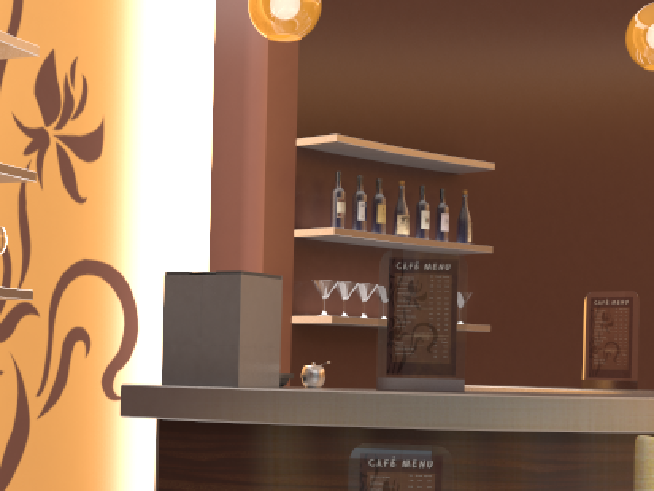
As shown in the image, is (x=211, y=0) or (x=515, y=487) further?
(x=211, y=0)

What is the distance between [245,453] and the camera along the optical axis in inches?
157

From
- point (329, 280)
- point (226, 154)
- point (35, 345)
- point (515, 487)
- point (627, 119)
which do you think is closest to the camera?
point (515, 487)

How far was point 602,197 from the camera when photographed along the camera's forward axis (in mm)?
8571

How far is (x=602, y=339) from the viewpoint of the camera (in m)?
6.11

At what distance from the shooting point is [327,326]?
712cm

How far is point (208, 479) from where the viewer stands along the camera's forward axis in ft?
13.2

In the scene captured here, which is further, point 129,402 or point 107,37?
point 107,37

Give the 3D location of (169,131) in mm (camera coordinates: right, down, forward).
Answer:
(-823, -592, 7348)

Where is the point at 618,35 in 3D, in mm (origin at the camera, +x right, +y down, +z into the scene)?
(1716, -1231, 8700)

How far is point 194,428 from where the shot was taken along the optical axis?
4056 millimetres

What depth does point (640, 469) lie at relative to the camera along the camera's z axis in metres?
3.48

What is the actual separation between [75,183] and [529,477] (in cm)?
337

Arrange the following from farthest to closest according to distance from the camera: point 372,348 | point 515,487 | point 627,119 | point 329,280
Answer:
point 627,119
point 372,348
point 329,280
point 515,487

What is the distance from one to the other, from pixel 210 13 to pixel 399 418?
4.25 m

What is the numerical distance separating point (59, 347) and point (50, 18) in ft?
5.03

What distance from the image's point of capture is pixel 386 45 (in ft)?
24.7

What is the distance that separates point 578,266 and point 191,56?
8.61 ft

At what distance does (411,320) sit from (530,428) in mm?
485

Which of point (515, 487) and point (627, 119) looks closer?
point (515, 487)

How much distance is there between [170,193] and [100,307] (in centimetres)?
82

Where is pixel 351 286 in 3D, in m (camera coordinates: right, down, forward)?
(0.12, 0.21, 7.00)

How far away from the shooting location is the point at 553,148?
837cm
